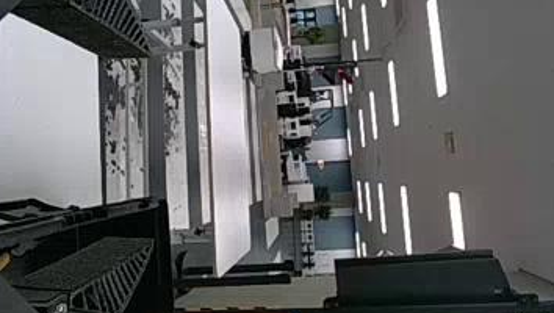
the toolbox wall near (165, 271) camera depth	50.5 centimetres
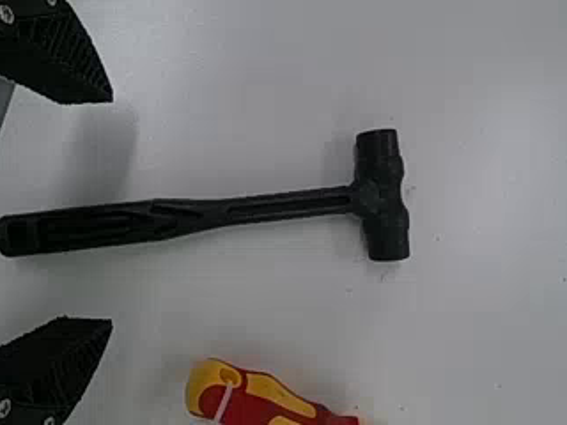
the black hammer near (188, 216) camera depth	18.7 centimetres
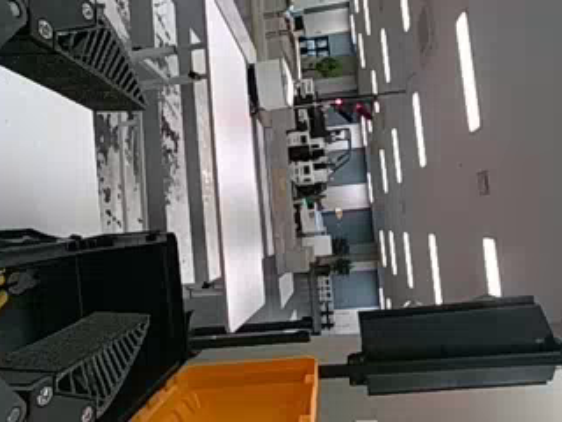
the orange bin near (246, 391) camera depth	48.1 centimetres
